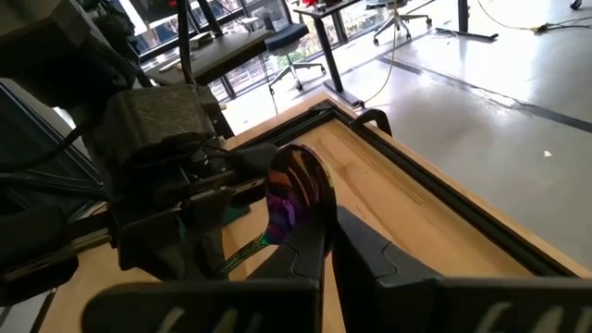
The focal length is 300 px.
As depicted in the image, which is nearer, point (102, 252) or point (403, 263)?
point (403, 263)

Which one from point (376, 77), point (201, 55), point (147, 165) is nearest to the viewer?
point (147, 165)

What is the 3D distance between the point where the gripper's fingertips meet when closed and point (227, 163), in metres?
0.12

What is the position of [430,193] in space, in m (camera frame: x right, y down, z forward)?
(0.211, 0.042, 0.487)

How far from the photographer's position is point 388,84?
3.03 m

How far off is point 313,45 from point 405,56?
1.09m

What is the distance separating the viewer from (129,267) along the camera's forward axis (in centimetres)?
17.6

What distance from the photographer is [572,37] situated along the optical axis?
102.62 inches

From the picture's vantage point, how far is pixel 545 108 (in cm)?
201.3

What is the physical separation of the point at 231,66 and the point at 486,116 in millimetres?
1860

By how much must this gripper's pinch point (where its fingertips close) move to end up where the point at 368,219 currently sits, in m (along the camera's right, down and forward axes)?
(0.101, 0.066, 0.381)

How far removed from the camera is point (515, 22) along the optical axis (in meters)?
3.16

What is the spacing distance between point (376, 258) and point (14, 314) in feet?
2.70

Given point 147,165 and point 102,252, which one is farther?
point 102,252

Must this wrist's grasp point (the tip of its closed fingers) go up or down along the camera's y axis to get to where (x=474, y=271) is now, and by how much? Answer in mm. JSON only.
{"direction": "down", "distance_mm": 111}

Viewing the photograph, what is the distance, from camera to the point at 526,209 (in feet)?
4.85

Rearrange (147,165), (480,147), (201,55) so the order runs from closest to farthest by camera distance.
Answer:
(147,165)
(201,55)
(480,147)

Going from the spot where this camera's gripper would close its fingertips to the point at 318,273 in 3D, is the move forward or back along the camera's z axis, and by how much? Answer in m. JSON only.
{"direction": "back", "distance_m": 0.047}

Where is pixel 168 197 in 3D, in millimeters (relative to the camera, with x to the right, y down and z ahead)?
(-72, 16, 166)

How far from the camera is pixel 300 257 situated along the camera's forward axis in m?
0.07

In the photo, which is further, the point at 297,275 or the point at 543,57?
the point at 543,57

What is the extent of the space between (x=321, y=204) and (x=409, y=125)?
245.0cm

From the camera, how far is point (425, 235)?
0.43 m

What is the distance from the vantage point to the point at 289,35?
325.4 cm

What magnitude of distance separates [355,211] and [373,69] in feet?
10.61

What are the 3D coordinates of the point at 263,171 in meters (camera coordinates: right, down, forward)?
(-0.026, 0.003, 0.214)

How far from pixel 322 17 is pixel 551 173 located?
1857mm
